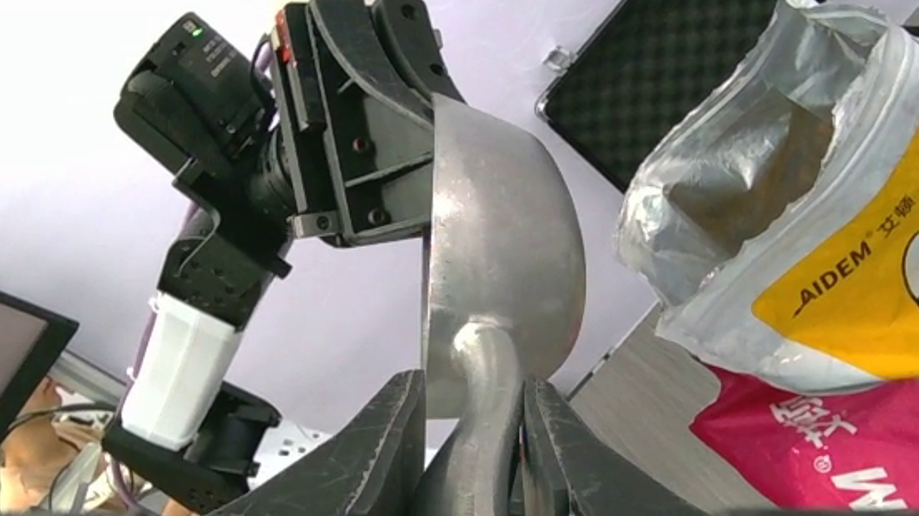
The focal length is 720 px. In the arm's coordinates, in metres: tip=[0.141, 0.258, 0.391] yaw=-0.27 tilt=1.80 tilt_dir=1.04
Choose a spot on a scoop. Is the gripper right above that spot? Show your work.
Scoop: pixel (506, 268)
Spot straight below the gripper: (468, 393)
Gap right in the image ≈ 0.016 m
Gap up in the image ≈ 0.028 m
Image right, in the arm's axes = (cos(yaw), sin(yaw)) = (cos(-0.27), sin(-0.27)) = (0.964, -0.267)
Image up, in the arm's axes = (-sin(yaw), cos(yaw)) = (0.267, 0.964)
Move = gap right * image right + gap up * image up = 0.016 * (0.964, -0.267) + 0.028 * (0.267, 0.964) = (0.023, 0.023) m
Goal = tip + move = (0.141, 0.258) + (0.023, 0.023) = (0.164, 0.281) m
Length of the move = sqrt(0.023^2 + 0.023^2) = 0.033 m
Lined up (within 0.02 m)? 0.033 >= 0.02, so no
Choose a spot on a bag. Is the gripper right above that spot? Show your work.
Bag: pixel (893, 227)
Spot straight below the gripper: (468, 393)
Gap right in the image ≈ 0.093 m
Gap up in the image ≈ 0.122 m
Image right, in the arm's axes = (cos(yaw), sin(yaw)) = (cos(-0.27), sin(-0.27)) = (0.964, -0.267)
Image up, in the arm's axes = (-sin(yaw), cos(yaw)) = (0.267, 0.964)
Move = gap right * image right + gap up * image up = 0.093 * (0.964, -0.267) + 0.122 * (0.267, 0.964) = (0.122, 0.093) m
Goal = tip + move = (0.141, 0.258) + (0.122, 0.093) = (0.263, 0.351) m
Length of the move = sqrt(0.122^2 + 0.093^2) = 0.153 m
Lined up (within 0.02 m)? 0.153 >= 0.02, so no
